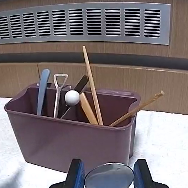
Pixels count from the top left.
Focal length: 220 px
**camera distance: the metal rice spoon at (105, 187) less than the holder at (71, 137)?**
Yes

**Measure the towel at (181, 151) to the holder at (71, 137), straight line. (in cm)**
The distance is about 19.1 centimetres.

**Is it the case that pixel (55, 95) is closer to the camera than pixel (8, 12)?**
Yes

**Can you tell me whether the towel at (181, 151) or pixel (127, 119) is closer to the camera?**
The nearer one is pixel (127, 119).

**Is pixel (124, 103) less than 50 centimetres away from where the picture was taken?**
Yes

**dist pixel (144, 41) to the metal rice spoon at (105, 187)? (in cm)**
33.4 centimetres or so.

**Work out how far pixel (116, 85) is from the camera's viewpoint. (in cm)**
Close to 46.3 centimetres.

